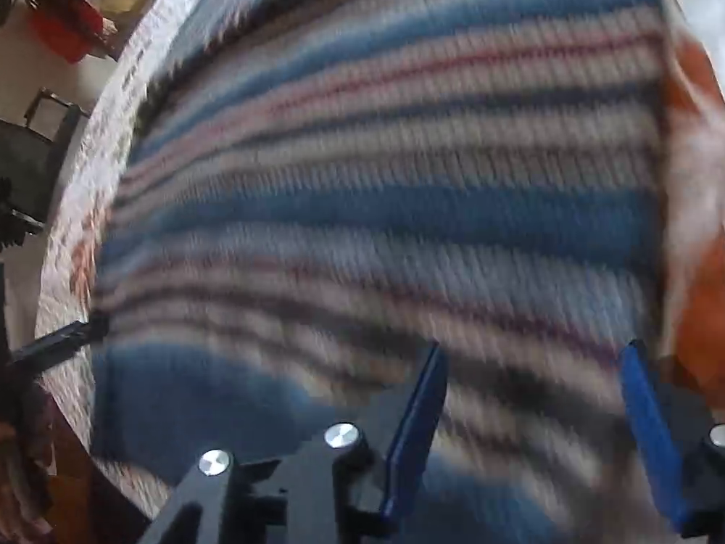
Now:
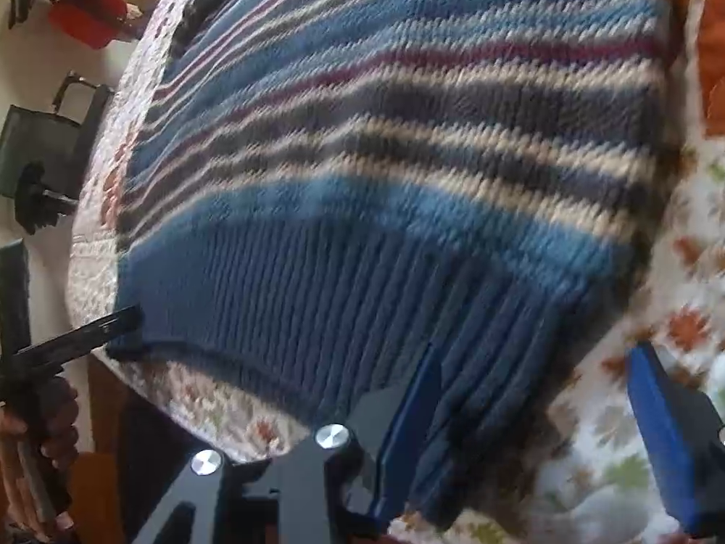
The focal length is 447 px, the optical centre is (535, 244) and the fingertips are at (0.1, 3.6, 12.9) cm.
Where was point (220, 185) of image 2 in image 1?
[197, 335]
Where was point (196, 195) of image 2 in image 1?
[171, 331]
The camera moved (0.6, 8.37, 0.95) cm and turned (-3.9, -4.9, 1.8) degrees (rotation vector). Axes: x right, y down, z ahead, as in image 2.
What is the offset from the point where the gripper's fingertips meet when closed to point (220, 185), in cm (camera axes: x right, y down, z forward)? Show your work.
Match in image 1: (197, 335)
Lens distortion: too large to triangulate
Depth by eye: about 22.5 cm
Right of the camera: about -19.6 cm
Down from the camera: about -3.7 cm
From the fingertips = (right, down, depth) - fingertips = (-19.6, -3.7, 22.5) - (0.1, 3.6, 12.9) = (-19.7, -7.3, 9.6) cm
Between the fingers? no
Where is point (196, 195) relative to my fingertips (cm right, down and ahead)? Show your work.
Match in image 1: (171, 331)
Lens distortion: too large to triangulate
Depth by eye: about 23.9 cm
Right of the camera: about -23.3 cm
Down from the camera: about -3.3 cm
From the fingertips = (right, down, depth) - fingertips = (-23.3, -3.3, 23.9) - (0.1, 3.6, 12.9) = (-23.4, -6.9, 11.0) cm
Between the fingers? no
